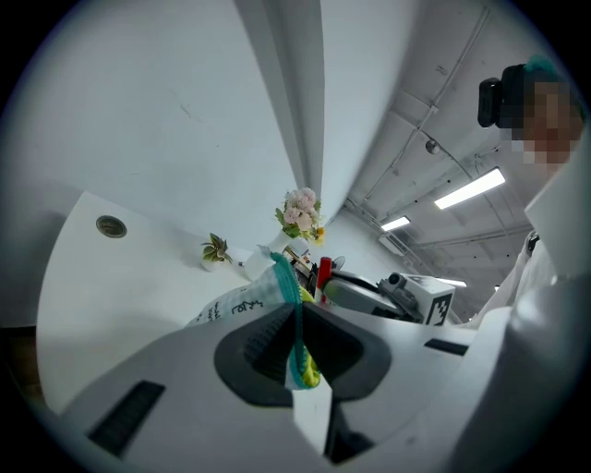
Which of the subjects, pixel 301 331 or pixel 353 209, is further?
pixel 353 209

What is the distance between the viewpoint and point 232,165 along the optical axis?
54.2 centimetres

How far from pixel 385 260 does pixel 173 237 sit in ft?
18.726

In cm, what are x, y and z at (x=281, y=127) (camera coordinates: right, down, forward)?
(-7.7, -53.5, 58.8)

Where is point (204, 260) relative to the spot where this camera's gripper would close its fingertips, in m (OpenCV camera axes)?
(-0.231, 0.008, 0.189)

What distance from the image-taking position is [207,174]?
47.0 cm

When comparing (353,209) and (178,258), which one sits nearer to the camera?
(178,258)

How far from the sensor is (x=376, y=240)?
479.3cm

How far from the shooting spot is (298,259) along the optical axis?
89.62 inches

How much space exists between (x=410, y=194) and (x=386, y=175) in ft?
2.339

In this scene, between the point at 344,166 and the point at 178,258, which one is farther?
the point at 344,166

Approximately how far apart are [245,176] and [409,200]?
366.5 cm

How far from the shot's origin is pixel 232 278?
1.244ft

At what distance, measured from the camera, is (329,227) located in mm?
5118

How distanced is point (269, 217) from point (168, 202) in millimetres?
840

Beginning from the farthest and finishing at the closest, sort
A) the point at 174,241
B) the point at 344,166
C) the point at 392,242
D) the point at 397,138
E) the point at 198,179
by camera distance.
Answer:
the point at 392,242, the point at 397,138, the point at 344,166, the point at 198,179, the point at 174,241

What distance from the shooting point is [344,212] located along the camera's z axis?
5.151 metres

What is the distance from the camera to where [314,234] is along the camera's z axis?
19.78 inches

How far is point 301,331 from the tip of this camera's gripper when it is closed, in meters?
0.026

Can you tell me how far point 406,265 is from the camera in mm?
4438

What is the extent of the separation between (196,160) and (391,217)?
450.9cm

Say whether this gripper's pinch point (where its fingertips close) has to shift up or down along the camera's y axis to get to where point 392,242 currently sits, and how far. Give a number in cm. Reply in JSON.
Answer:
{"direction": "down", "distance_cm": 17.6}

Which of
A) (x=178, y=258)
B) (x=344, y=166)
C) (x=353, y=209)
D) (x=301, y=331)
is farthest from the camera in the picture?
(x=353, y=209)

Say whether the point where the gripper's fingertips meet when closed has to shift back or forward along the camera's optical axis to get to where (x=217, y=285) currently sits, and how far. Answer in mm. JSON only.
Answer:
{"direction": "forward", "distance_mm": 192}

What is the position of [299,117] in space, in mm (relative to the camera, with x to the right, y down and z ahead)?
(15, -626, 610)

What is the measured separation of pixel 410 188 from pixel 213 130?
11.578 ft

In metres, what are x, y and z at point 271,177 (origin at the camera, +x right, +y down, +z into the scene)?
(-0.157, -0.368, 0.839)
